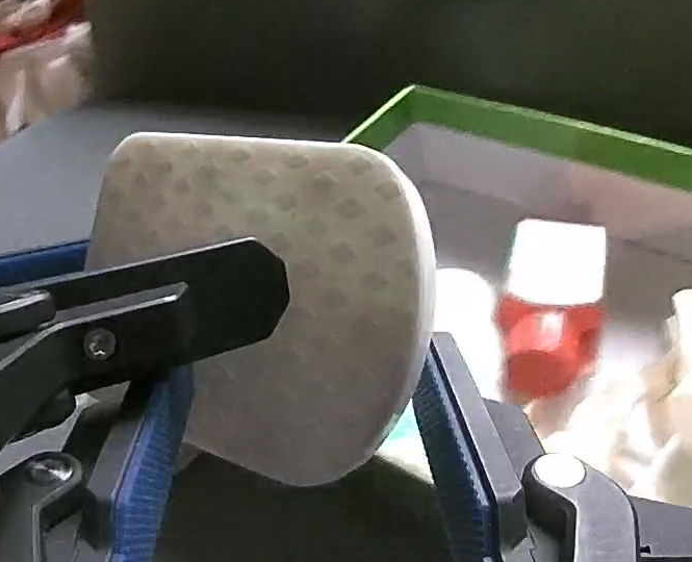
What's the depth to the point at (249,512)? 0.259 meters
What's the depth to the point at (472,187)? 0.385 meters
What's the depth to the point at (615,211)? 0.328 meters
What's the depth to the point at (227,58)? 0.567 meters
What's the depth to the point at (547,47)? 0.446 meters
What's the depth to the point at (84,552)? 0.069 meters
